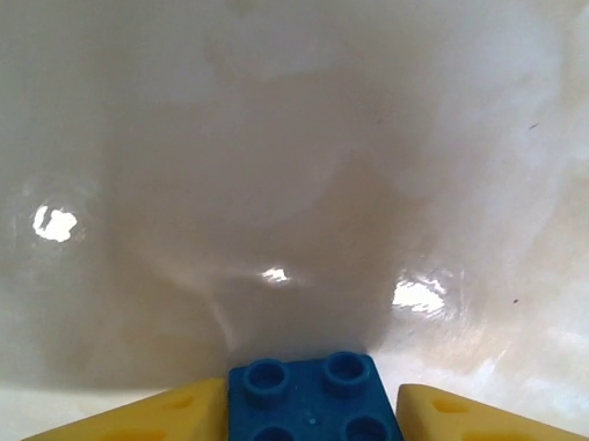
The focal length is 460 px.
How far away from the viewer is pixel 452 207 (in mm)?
87

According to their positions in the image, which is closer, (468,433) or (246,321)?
(468,433)

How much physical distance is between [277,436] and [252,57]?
6.5 cm

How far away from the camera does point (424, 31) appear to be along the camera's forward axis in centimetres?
7.2

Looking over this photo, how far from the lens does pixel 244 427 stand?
0.084 m

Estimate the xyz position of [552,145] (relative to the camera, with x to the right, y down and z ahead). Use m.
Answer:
(0.049, -0.014, 0.084)

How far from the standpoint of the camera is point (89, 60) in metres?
0.068

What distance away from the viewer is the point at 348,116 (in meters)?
0.077

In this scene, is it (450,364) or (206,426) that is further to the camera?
(450,364)

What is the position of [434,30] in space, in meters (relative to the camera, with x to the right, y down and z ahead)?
(0.022, -0.030, 0.072)

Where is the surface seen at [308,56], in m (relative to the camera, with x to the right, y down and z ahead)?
(0.002, -0.025, 0.071)

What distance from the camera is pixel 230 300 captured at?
8.9cm

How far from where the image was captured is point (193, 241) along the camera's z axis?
0.270ft

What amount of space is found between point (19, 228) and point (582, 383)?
0.449ft

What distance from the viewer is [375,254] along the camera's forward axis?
0.293 ft

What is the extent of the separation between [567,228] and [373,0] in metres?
0.062

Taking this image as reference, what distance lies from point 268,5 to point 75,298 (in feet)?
0.198

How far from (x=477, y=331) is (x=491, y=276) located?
15 mm

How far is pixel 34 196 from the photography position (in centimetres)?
7.5

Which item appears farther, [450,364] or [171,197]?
[450,364]

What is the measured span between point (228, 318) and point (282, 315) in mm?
11
